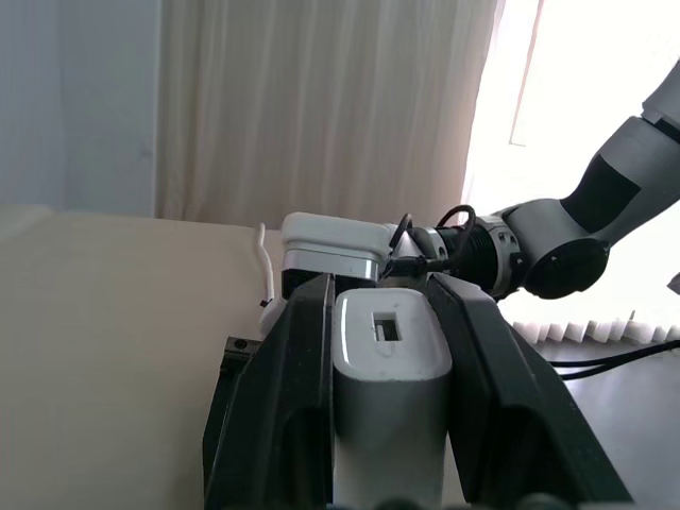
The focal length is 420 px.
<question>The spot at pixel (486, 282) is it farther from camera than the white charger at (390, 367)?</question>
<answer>yes</answer>
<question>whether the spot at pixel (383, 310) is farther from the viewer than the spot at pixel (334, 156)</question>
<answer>no</answer>
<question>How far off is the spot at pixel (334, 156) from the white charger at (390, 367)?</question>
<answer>It's about 1.243 metres.</answer>
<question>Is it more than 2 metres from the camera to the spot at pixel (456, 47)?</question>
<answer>no</answer>
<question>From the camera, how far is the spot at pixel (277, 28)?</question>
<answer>Estimated at 1.158 metres.</answer>
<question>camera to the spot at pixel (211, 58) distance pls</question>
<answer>Depth: 1.203 metres.</answer>
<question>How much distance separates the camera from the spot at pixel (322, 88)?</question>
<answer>Approximately 1.207 metres.</answer>
